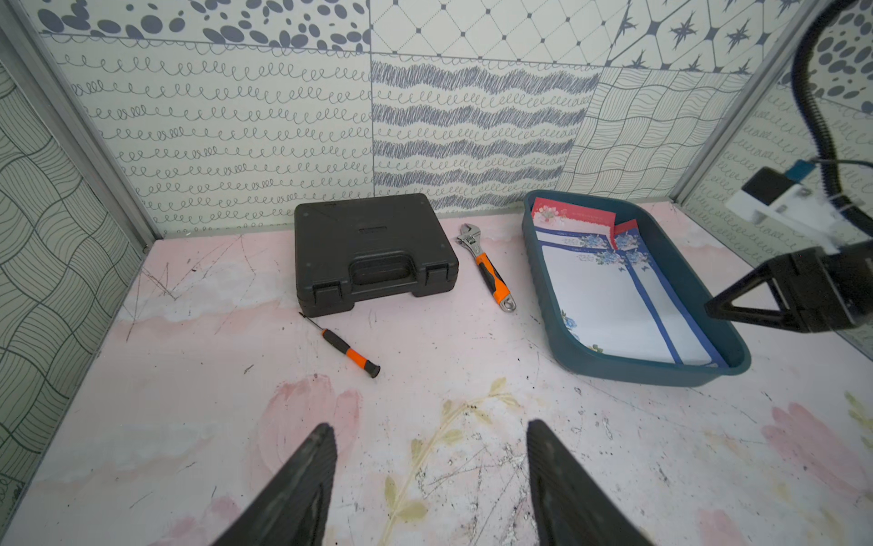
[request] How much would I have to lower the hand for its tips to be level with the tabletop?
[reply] 0.265 metres
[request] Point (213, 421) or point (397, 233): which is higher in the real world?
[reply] point (397, 233)
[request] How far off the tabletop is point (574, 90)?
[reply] 0.211 metres
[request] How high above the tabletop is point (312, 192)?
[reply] 0.044 metres
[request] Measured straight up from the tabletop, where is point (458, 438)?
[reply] 0.000 metres
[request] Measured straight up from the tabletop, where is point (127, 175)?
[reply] 0.088 metres
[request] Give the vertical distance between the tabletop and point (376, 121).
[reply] 0.162 metres
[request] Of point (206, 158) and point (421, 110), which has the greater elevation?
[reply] point (421, 110)
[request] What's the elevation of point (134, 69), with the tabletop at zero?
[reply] 0.224 metres
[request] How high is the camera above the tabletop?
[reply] 0.368 metres
